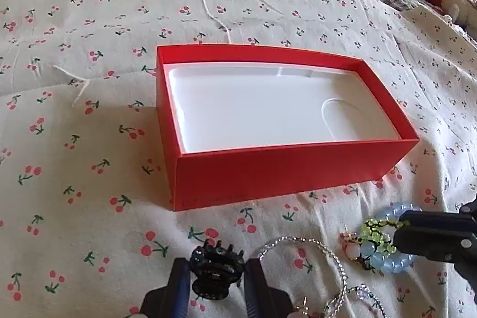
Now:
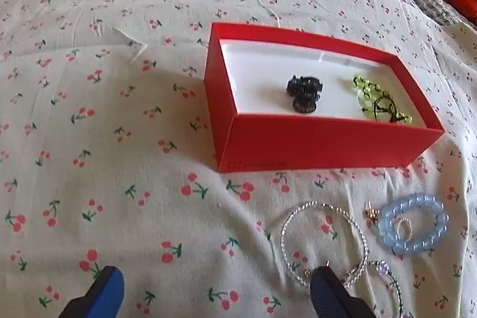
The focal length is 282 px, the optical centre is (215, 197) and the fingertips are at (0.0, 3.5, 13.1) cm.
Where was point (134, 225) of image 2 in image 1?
[98, 293]
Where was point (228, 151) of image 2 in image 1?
[179, 193]
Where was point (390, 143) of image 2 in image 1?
[360, 157]
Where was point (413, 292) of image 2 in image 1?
[398, 307]
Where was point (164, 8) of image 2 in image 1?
[104, 35]
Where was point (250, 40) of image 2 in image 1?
[199, 62]
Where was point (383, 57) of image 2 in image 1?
[345, 60]
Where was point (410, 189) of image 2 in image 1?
[385, 200]
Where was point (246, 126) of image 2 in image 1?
[194, 167]
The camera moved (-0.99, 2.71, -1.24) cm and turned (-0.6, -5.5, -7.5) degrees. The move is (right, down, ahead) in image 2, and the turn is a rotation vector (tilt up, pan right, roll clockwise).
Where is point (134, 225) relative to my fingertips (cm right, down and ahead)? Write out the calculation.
Same point in image 1: (98, 293)
Lens distortion: too large to triangulate
Depth by eye ~ 15.7 cm
Right of the camera = (x - centre x) * depth / focal length = (134 - 215) * 15.7 / 282 = -4.5 cm
Down from the camera = (y - centre y) * depth / focal length = (225 - 197) * 15.7 / 282 = 1.6 cm
Offset = (right, down, depth) - fingertips = (-4.5, 1.6, 15.7) - (0.0, 3.5, 13.1) = (-4.5, -1.9, 2.6) cm
Between the fingers? no
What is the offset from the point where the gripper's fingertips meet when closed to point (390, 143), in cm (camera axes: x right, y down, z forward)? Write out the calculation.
Same point in image 1: (360, 157)
Lens distortion: too large to triangulate
Depth by eye ~ 17.3 cm
Right of the camera ~ 12.7 cm
Down from the camera ~ -4.0 cm
Offset = (right, down, depth) - fingertips = (12.7, -4.0, 17.3) - (0.0, 3.5, 13.1) = (12.7, -7.5, 4.2) cm
Between the fingers? no
